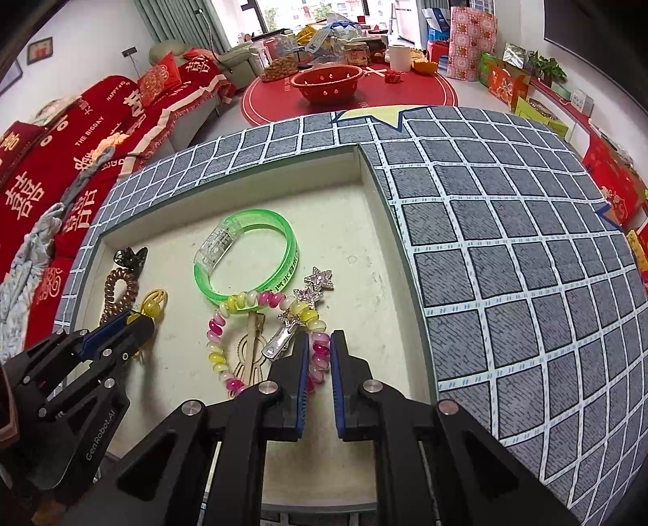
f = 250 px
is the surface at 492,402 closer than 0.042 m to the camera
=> no
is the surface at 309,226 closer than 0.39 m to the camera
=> yes
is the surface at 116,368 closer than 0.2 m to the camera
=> yes
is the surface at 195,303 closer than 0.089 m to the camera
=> no
